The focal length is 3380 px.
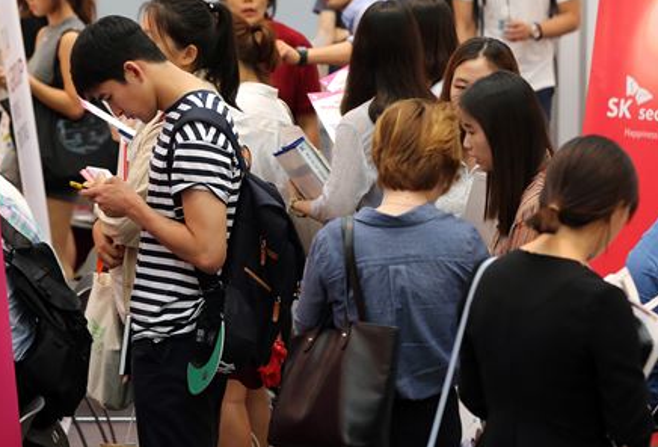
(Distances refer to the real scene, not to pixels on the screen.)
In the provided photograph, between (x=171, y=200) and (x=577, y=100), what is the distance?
8832 mm

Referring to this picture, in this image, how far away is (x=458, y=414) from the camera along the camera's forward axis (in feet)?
26.8

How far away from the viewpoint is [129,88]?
8289 millimetres

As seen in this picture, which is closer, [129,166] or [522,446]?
[522,446]

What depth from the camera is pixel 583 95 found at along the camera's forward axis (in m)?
17.1

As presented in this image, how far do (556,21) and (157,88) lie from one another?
759cm

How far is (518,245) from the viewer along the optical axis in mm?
8255

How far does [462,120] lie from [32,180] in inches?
166

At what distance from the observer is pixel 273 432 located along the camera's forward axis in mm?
7852

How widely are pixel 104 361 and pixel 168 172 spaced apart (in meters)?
1.48

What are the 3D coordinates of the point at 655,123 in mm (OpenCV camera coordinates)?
(1345, -413, 13909)

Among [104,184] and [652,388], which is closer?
[104,184]

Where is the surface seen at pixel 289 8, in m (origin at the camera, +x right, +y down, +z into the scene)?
(-0.25, -1.33, 20.84)

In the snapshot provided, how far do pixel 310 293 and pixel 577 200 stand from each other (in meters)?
1.39

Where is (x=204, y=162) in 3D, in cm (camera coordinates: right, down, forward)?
(-30, -15, 823)

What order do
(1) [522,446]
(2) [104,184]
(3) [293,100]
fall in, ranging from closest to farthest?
(1) [522,446] → (2) [104,184] → (3) [293,100]

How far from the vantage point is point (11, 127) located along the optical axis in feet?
50.9

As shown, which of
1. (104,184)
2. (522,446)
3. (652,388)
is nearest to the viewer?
(522,446)

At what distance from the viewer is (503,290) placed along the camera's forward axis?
6.82m

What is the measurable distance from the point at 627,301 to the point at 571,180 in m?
0.28

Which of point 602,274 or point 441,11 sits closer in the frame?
point 441,11

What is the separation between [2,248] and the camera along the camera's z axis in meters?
8.92

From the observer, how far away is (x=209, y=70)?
379 inches
